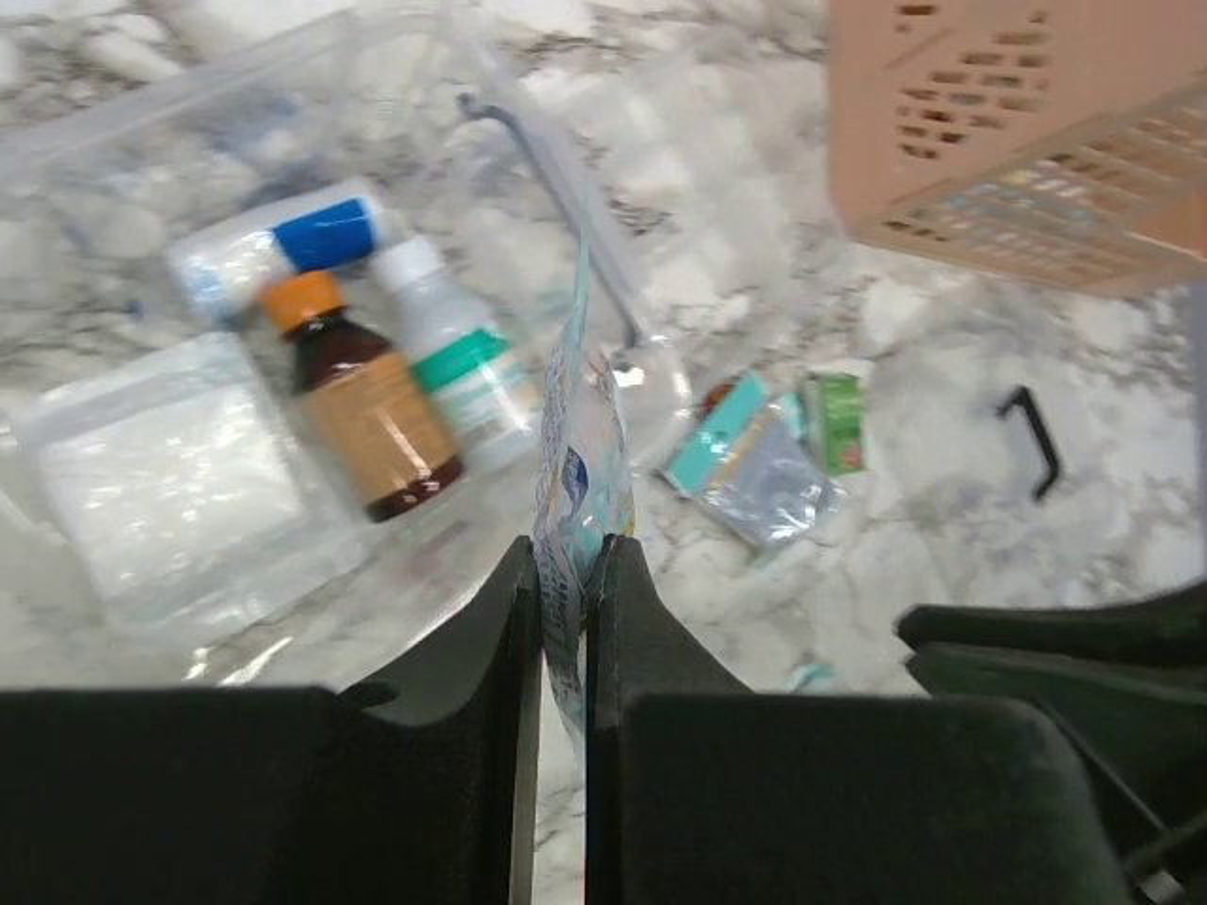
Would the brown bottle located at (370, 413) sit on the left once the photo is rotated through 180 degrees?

no

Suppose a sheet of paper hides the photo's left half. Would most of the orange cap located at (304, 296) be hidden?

yes

